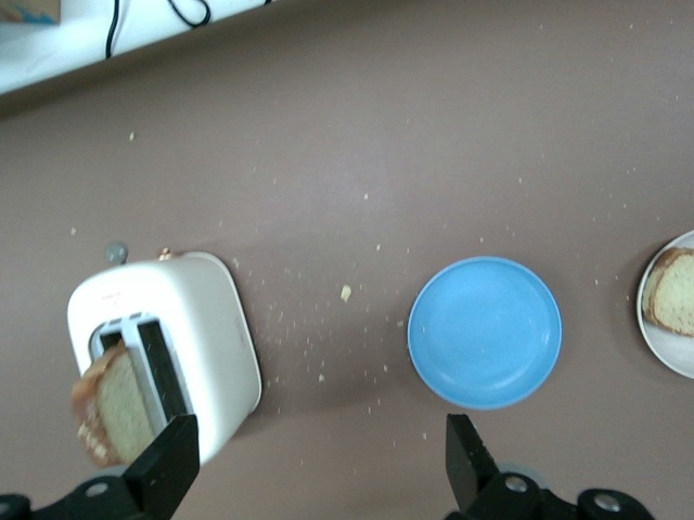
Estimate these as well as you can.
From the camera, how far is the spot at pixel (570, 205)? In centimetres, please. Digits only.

55.5

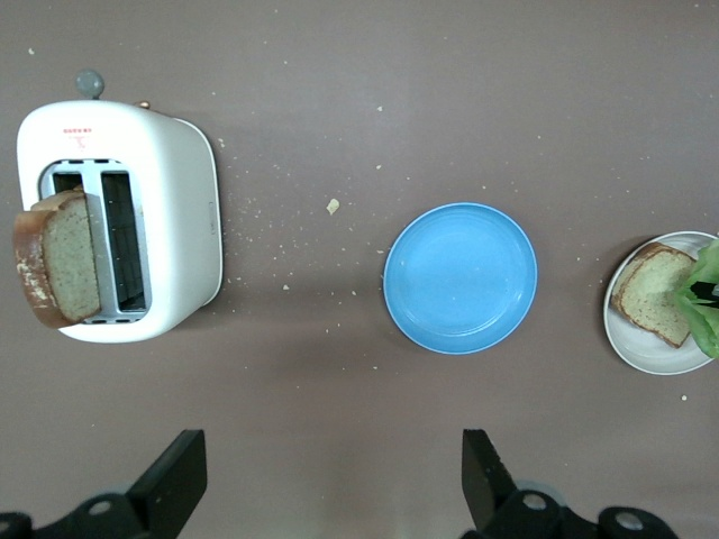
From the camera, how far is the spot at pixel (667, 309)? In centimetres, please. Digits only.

57.0

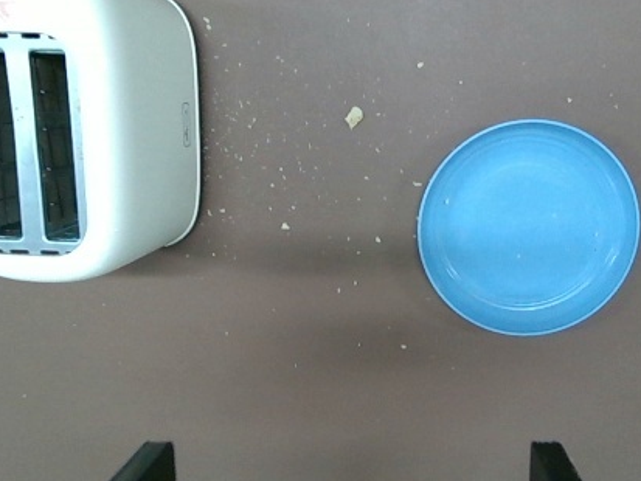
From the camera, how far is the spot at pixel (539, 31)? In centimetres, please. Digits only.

50.8

